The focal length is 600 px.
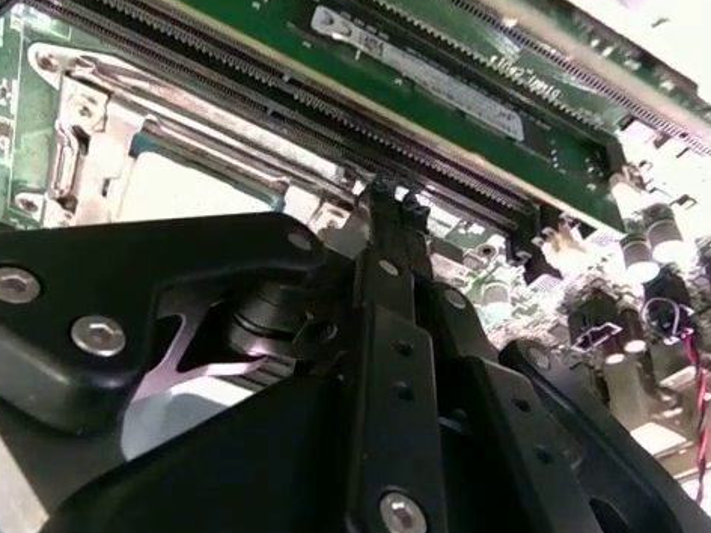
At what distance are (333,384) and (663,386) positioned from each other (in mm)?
140

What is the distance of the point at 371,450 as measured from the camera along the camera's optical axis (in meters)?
0.069

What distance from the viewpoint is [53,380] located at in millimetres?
65

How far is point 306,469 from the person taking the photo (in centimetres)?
7.2

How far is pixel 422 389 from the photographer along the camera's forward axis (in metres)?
0.085

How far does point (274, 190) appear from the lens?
0.160 m

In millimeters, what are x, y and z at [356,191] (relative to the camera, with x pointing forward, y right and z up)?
(157, 0, 19)

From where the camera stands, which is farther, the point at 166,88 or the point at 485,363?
the point at 166,88

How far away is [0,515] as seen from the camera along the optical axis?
6.8 centimetres

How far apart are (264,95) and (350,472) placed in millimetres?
98

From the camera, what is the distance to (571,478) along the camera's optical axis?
0.081m

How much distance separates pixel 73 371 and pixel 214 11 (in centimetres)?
6.3

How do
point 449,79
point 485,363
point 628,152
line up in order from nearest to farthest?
point 485,363
point 449,79
point 628,152

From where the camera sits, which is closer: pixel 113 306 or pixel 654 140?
pixel 113 306

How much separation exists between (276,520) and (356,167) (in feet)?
0.343

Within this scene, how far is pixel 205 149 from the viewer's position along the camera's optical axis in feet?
0.504

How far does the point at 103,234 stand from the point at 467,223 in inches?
4.15

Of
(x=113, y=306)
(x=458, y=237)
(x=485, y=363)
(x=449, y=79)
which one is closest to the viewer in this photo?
(x=113, y=306)

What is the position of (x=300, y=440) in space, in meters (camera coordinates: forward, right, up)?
(0.076, -0.007, -0.022)

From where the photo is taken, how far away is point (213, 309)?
0.104 m

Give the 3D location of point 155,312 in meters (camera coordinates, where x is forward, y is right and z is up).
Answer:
(0.080, -0.027, -0.006)

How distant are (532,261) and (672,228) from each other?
0.037m

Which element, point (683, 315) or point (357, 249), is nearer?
point (357, 249)
